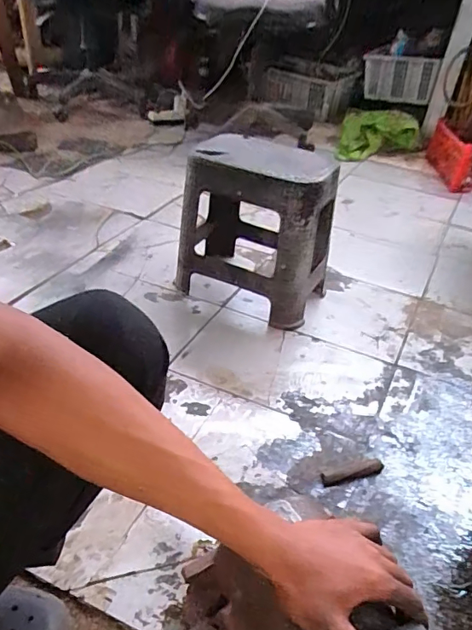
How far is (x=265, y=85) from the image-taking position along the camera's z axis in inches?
104.62

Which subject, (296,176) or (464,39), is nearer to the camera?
(296,176)

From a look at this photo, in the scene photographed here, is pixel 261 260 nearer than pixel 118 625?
No

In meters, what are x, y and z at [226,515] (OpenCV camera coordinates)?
(-0.007, 0.149, 0.336)

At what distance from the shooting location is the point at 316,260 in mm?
1067

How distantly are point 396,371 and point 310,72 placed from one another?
6.264ft

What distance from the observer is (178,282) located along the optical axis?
1.162m

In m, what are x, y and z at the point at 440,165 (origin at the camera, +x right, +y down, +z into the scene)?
(0.762, -0.526, 1.974)

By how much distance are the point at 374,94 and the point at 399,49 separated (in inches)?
9.52

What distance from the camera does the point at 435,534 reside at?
0.671 meters

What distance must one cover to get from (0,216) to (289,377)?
3.289 ft

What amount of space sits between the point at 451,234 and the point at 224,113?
1084mm

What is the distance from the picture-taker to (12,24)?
2515 millimetres

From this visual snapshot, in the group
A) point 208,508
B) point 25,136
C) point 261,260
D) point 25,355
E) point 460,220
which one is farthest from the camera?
point 25,136

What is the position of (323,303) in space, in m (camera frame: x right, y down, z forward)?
(0.203, -0.013, 1.166)

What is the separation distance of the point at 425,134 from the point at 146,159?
4.202ft

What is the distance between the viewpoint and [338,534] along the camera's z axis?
0.394 m

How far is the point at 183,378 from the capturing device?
0.900 m

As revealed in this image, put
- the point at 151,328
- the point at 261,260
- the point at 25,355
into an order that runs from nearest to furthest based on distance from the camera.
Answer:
the point at 25,355 → the point at 151,328 → the point at 261,260

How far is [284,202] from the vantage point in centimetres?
96.3

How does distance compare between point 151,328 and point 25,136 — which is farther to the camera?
point 25,136

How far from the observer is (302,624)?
1.098 ft

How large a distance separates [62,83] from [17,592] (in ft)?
7.951
